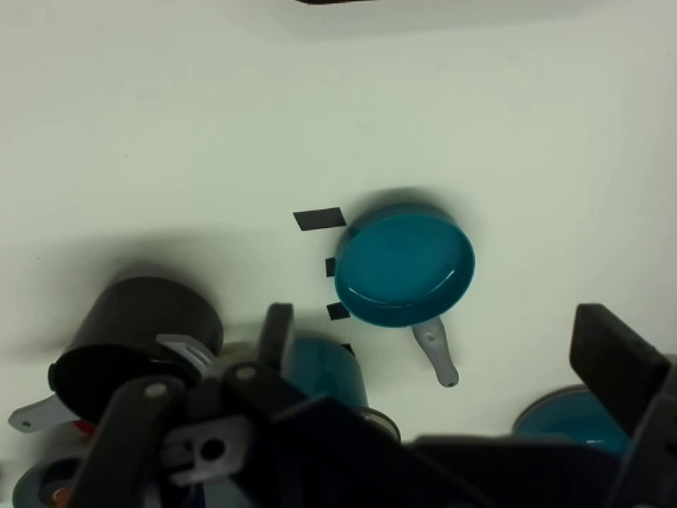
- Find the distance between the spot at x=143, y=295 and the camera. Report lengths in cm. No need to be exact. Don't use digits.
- thirty-nine centimetres
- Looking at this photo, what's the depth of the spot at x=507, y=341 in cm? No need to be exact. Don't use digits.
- fifty-one centimetres
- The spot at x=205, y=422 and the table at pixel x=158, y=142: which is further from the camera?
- the table at pixel x=158, y=142
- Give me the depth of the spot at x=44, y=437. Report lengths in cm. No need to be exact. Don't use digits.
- fifty-two centimetres
